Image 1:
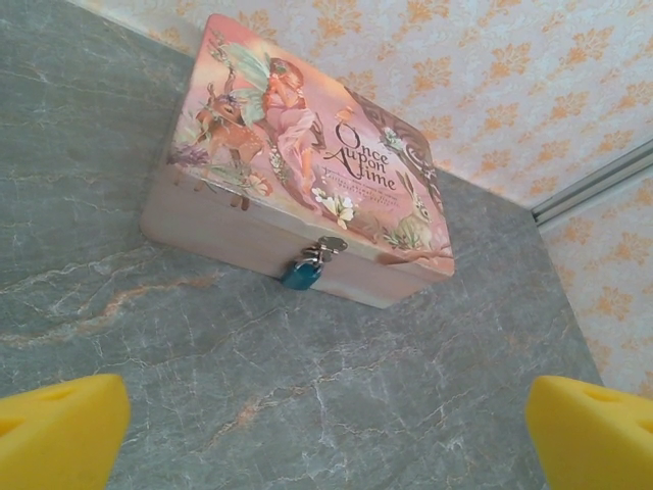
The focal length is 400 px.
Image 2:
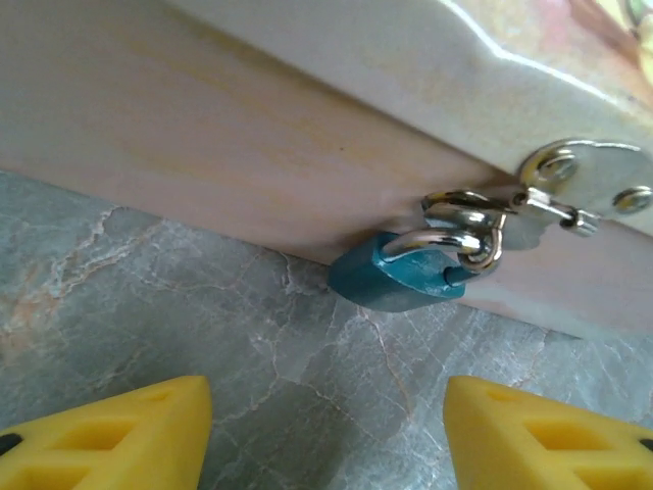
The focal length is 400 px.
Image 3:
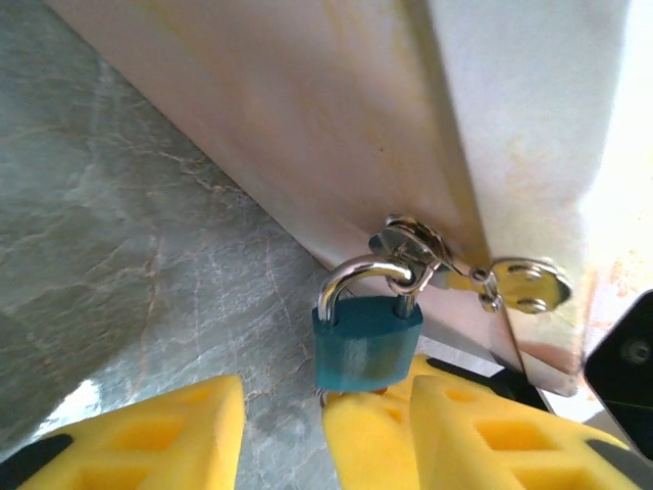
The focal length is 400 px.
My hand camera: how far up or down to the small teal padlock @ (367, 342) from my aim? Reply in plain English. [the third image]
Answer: 0.9 centimetres up in the wrist view.
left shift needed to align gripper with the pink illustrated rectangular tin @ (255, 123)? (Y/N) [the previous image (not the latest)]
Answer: Y
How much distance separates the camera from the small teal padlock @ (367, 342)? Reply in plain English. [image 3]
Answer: Estimated at 9.6 centimetres.
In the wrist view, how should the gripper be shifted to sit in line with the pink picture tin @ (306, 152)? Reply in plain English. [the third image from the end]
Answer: Move 1.6 centimetres left and 0.3 centimetres up to align with the pink picture tin @ (306, 152).
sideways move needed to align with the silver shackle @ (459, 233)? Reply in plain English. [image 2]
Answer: Probably 2.4 centimetres right.
